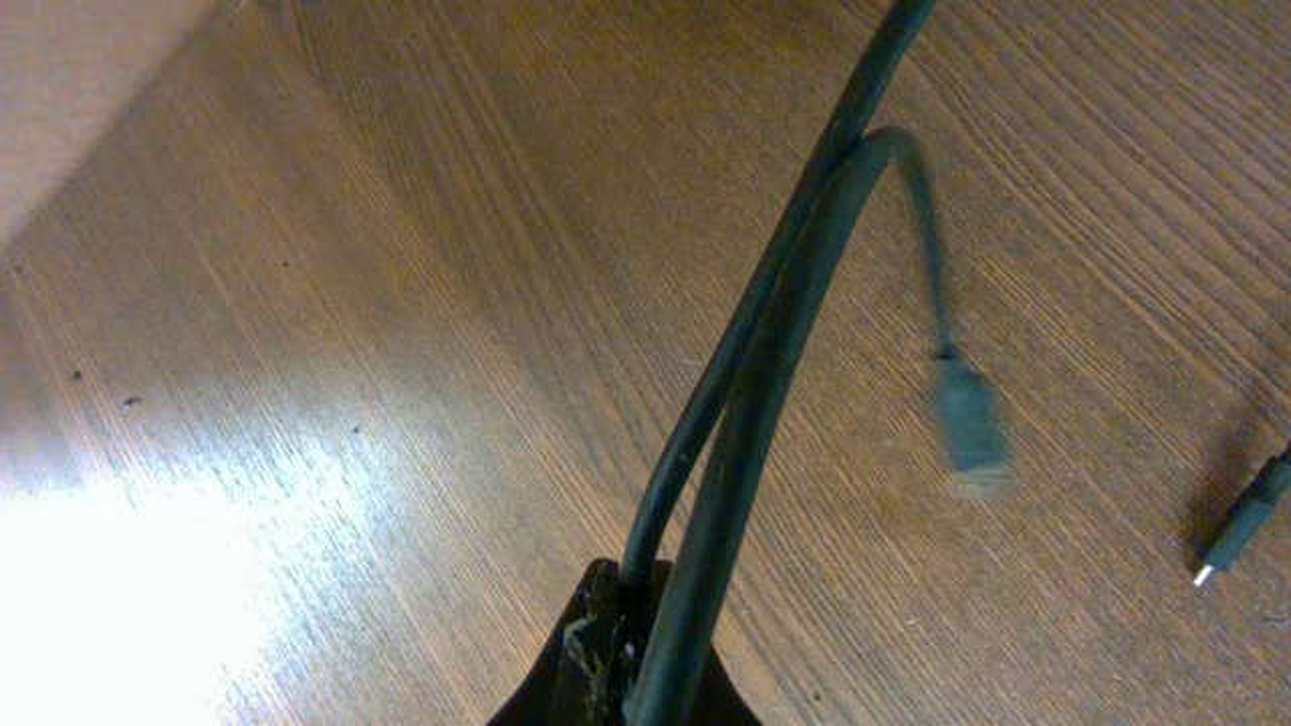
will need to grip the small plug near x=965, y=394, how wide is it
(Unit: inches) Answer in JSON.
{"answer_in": 0.7}

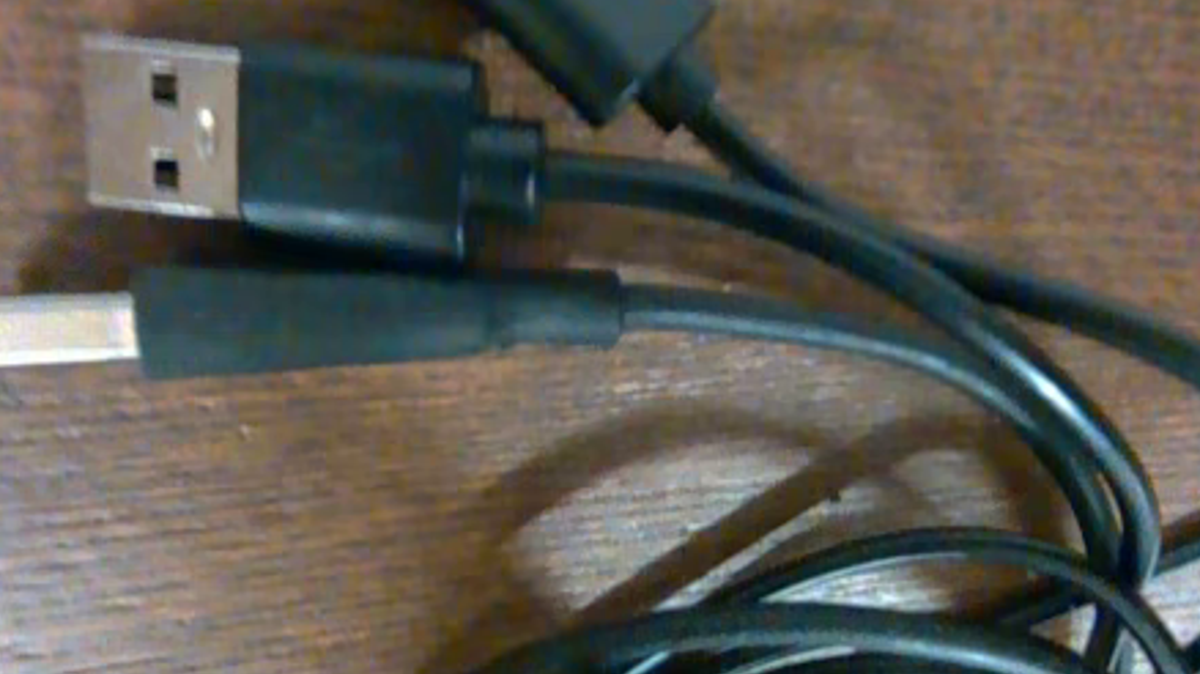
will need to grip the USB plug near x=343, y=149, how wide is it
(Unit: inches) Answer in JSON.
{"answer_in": 0.5}

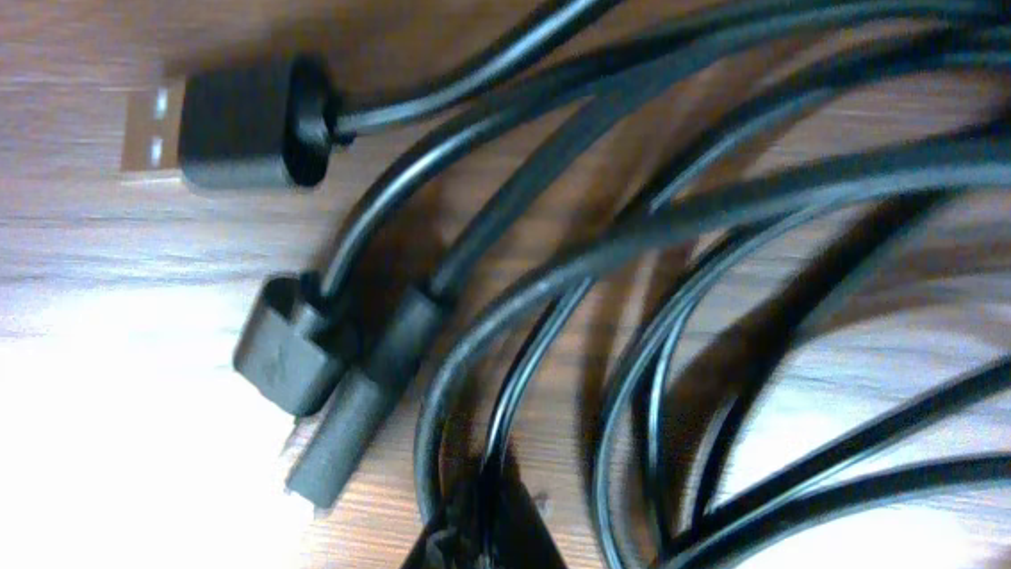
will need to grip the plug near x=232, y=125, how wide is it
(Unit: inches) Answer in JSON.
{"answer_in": 0.6}

